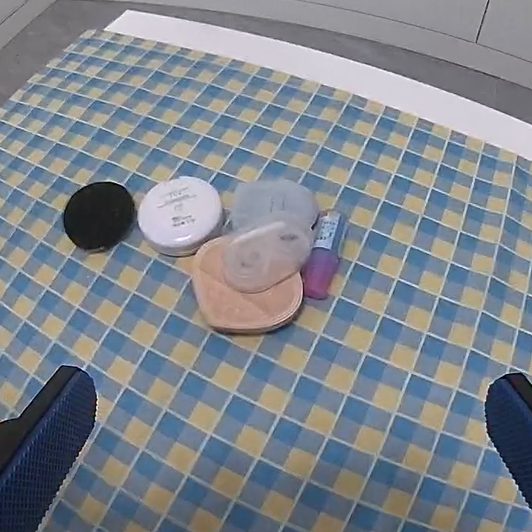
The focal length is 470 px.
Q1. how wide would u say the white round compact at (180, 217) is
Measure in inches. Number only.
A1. 2.2

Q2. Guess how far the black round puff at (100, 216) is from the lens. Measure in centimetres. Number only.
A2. 30.7

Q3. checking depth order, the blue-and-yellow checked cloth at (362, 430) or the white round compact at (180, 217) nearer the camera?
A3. blue-and-yellow checked cloth

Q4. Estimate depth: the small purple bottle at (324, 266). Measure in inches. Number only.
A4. 11.0

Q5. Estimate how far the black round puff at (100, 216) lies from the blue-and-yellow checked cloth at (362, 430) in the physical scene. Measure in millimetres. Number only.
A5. 219

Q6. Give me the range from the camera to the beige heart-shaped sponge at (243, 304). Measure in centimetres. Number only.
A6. 26.7

